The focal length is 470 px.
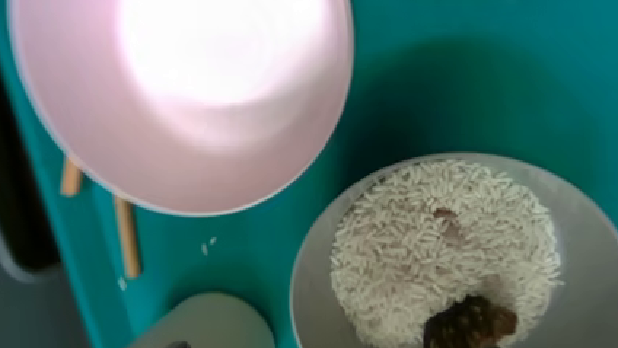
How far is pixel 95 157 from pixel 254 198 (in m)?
0.064

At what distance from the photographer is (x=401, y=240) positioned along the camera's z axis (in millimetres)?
195

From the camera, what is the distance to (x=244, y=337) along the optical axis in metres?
0.209

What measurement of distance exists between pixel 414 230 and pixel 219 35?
113mm

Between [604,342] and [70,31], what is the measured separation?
0.231m

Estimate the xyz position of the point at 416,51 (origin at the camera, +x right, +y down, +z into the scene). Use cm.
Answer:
(4.2, -4.8, 18.7)

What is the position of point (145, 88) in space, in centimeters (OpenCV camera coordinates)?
(-6.9, -3.6, 20.5)

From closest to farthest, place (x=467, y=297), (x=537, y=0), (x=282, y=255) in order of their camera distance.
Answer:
(x=537, y=0) → (x=467, y=297) → (x=282, y=255)

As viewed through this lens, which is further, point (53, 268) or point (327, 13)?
point (53, 268)

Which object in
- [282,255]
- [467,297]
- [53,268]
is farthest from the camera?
[53,268]

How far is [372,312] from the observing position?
205 mm

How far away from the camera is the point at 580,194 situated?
18.4 centimetres

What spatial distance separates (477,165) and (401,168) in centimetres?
3.0

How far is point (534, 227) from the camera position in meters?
0.191

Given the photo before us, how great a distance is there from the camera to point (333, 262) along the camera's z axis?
203 mm

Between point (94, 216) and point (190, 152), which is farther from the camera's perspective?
point (94, 216)

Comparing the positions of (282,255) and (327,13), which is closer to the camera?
(327,13)

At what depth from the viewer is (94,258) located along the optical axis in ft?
0.792

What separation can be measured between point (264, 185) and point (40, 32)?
96 millimetres

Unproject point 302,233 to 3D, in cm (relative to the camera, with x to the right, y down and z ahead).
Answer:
(-0.3, 2.8, 21.8)

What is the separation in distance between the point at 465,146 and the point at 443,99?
21mm

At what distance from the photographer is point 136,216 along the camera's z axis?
9.28 inches

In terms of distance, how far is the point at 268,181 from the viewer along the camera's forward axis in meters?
0.169
